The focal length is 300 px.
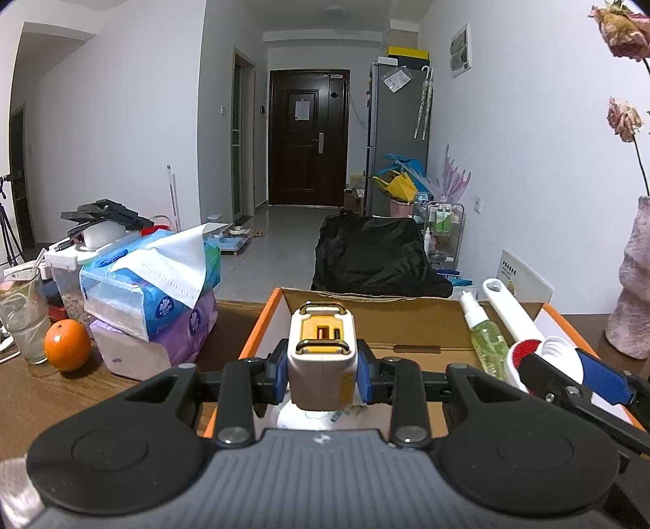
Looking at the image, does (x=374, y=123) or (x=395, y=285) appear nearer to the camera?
(x=395, y=285)

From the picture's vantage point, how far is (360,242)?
136.1cm

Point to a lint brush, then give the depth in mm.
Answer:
(513, 318), 264 mm

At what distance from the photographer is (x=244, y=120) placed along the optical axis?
3.410m

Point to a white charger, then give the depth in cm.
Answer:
(321, 358), 12.0 cm

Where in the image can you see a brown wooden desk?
(37, 391)

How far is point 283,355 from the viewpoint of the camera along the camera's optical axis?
4.88 inches

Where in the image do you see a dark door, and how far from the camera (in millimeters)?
[308,138], 4158 millimeters

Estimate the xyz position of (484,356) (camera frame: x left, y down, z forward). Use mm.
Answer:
(-159, 84, 262)

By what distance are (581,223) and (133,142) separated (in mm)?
3072

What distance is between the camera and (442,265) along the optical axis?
184.3 cm

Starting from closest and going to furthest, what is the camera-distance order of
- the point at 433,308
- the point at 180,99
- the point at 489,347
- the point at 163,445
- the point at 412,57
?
the point at 163,445, the point at 489,347, the point at 433,308, the point at 180,99, the point at 412,57

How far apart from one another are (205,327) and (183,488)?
315mm

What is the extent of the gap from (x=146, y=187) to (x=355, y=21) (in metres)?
3.258

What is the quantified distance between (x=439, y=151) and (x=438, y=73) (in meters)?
0.740

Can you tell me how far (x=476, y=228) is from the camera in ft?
5.106

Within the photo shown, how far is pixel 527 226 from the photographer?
1040 mm

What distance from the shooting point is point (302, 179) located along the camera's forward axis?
4.401m

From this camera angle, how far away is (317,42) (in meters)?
3.496

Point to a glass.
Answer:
[22,319]

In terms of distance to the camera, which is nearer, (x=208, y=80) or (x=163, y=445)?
(x=163, y=445)

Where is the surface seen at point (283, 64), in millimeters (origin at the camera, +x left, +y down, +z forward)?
(589, -3020, 3674)

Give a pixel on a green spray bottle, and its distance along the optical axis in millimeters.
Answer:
[485,339], 266 millimeters
